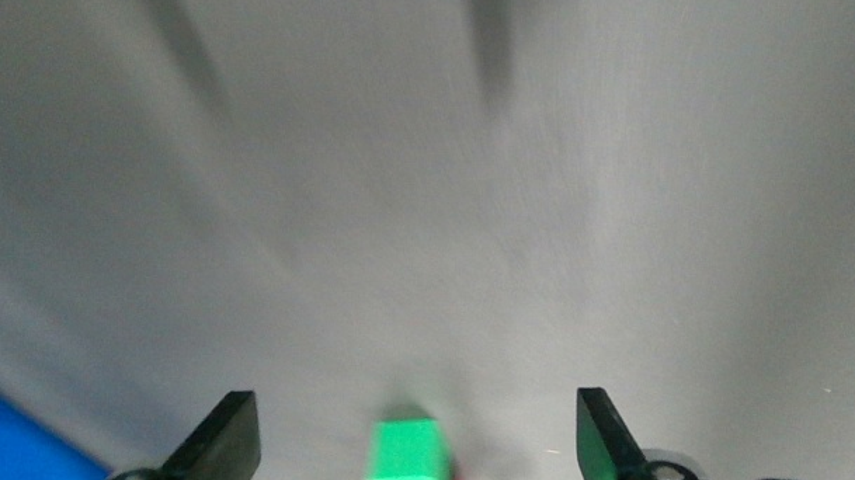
Would you say the green cube seen at (409, 461) is left or right of the gripper? left
How far is the green cube seen at (409, 461) beyond where the jaws currently end, along the gripper axis? 129 mm
